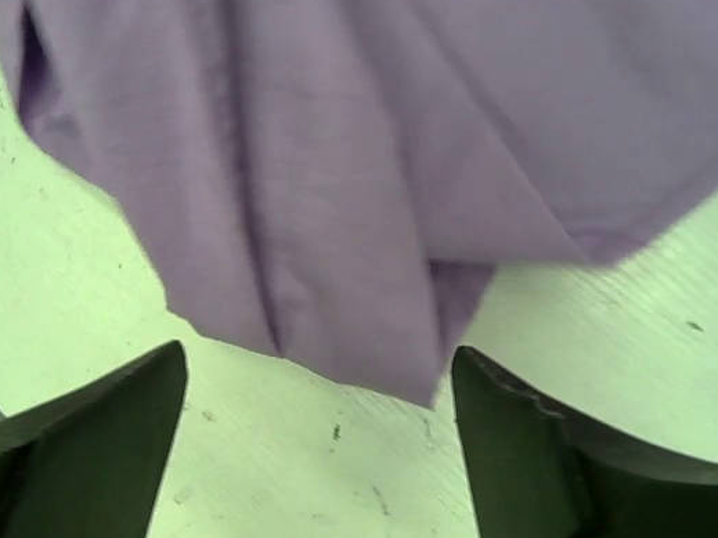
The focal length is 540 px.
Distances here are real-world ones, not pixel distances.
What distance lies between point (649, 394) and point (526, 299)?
0.07 meters

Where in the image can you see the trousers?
[353, 125]

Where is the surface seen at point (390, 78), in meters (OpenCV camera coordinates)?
(0.013, -0.076, 0.222)

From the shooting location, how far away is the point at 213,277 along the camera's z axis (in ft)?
0.75

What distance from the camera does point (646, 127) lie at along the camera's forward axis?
0.22m

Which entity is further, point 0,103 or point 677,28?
point 0,103

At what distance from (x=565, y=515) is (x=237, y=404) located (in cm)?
23.2

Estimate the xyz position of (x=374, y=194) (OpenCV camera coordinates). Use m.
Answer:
(0.006, -0.029, 0.217)

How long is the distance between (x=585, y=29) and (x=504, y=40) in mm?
32

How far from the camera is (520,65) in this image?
0.751 feet

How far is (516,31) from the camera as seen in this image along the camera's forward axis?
0.751 feet

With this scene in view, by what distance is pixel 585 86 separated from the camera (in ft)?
0.74

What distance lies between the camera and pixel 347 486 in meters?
0.27

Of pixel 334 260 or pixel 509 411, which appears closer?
pixel 509 411

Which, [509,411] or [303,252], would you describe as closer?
[509,411]

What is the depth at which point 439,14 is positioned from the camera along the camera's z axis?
9.07 inches

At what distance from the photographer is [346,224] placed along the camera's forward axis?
219 millimetres

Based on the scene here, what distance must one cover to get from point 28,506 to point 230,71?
0.18m
